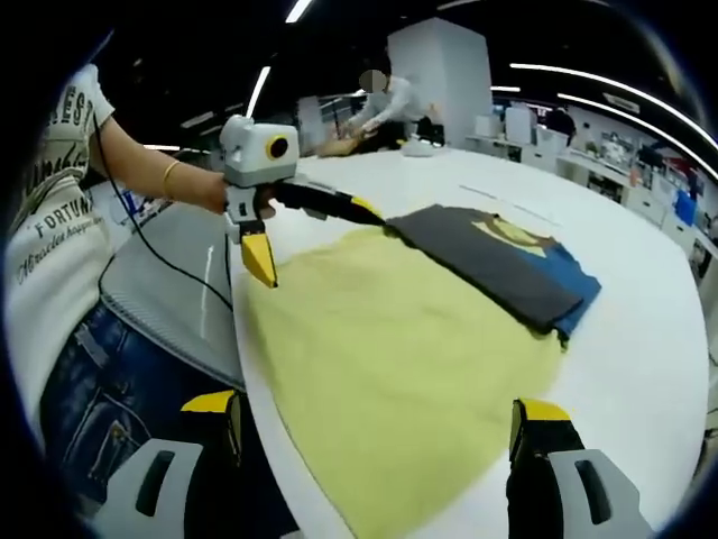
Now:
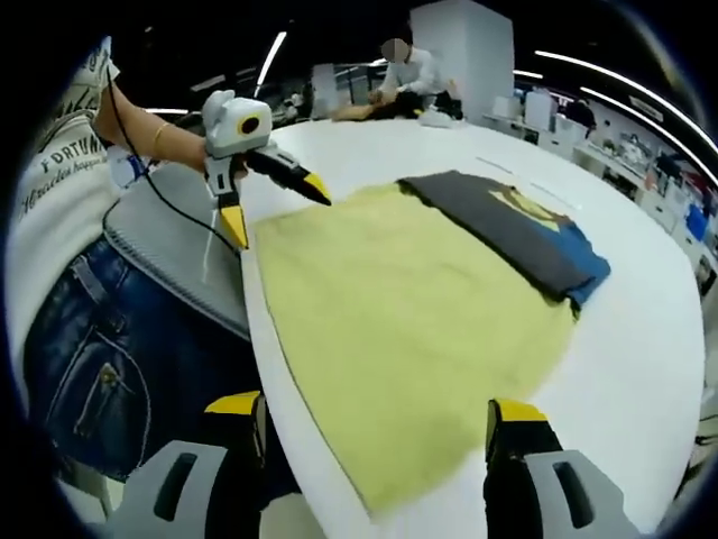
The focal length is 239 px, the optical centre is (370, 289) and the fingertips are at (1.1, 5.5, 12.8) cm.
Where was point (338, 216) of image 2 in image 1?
[324, 267]
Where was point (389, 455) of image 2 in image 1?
[381, 497]
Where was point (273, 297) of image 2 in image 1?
[265, 355]
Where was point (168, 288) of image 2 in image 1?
[165, 347]
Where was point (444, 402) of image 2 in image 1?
[431, 445]
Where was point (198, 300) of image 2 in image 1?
[193, 358]
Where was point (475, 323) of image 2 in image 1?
[459, 368]
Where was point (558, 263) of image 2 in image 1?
[544, 292]
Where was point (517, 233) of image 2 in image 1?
[501, 265]
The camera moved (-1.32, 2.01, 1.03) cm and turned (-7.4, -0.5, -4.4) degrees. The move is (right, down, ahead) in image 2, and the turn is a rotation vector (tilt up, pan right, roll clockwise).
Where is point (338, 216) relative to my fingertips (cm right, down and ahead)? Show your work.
In image 1: (324, 267)
Lens distortion: too large to triangulate
Depth ≈ 31.7 cm
Right of the camera ≈ -4.5 cm
Down from the camera ≈ -10.1 cm
Offset = (right, down, depth) − fingertips = (-4.5, -10.1, 31.7) − (1.1, 5.5, 12.8) = (-5.6, -15.6, 18.9) cm
If I closed now, would that point be between the fingertips? no
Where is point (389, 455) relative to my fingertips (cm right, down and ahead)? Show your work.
In image 1: (381, 497)
Lens distortion: too large to triangulate
Depth ≈ 12.2 cm
Right of the camera ≈ 1.2 cm
Down from the camera ≈ 10.3 cm
Offset = (right, down, depth) − fingertips = (1.2, 10.3, 12.2) − (1.1, 5.5, 12.8) = (0.1, 4.8, -0.6) cm
If I closed now, would that point be between the fingertips? no
